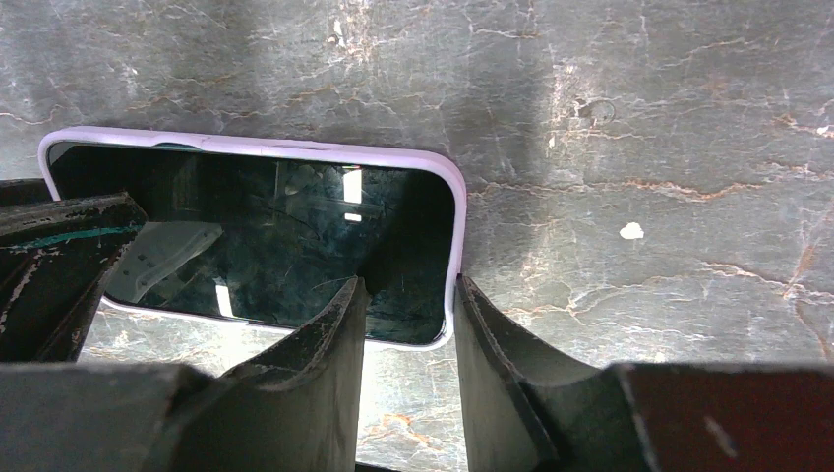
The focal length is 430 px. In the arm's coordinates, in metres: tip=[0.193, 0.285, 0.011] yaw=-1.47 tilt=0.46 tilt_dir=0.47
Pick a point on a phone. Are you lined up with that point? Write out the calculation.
Phone: at (282, 216)
Spot straight below the gripper: (411, 281)
Gap right in the image ≈ -0.046 m
Gap up in the image ≈ 0.023 m
Image right, in the arm's axes = (cos(yaw), sin(yaw)) = (cos(-1.47), sin(-1.47)) = (0.101, -0.995)
Image up, in the arm's axes = (-sin(yaw), cos(yaw)) = (0.995, 0.101)
Move = gap right × image right + gap up × image up = -0.046 × (0.101, -0.995) + 0.023 × (0.995, 0.101) = (0.018, 0.048) m
New position = tip + move = (0.193, 0.285) + (0.018, 0.048) = (0.211, 0.333) m
Length of the move = √(0.018² + 0.048²) = 0.051 m
Lined up (within 0.02 m)? 0.051 ≥ 0.02, so no
